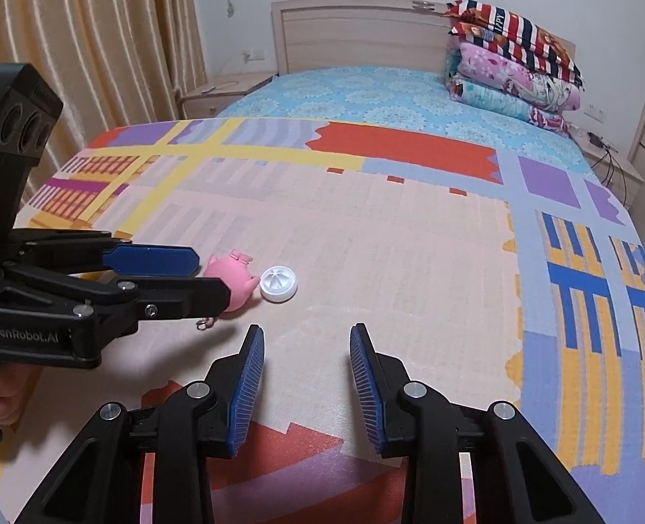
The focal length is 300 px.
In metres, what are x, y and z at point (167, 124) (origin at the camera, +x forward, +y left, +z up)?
(0.361, 0.225, 0.202)

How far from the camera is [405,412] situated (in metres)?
0.07

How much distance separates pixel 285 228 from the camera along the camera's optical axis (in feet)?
0.65

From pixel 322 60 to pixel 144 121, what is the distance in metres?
1.12

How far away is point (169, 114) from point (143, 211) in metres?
1.74

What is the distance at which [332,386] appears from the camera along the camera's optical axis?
131 millimetres

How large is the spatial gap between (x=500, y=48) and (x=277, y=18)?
1294mm

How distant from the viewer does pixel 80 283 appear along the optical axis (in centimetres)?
8.1

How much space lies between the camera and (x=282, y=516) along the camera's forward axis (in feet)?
0.30

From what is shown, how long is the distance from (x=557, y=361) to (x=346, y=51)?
1.85 meters

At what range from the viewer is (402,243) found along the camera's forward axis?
0.18 meters

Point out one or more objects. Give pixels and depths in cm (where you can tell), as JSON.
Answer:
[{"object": "pig", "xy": [234, 281]}, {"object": "cap", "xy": [278, 284], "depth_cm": 16.0}]

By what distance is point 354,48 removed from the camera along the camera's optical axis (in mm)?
1412

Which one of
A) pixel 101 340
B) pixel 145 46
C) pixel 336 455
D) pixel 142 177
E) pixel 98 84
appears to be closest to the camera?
pixel 101 340

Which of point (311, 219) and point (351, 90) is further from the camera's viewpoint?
point (351, 90)

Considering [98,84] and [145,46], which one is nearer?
[98,84]

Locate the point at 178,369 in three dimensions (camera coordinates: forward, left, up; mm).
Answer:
(138, 76, -57)

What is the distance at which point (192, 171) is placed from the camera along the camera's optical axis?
0.26 m
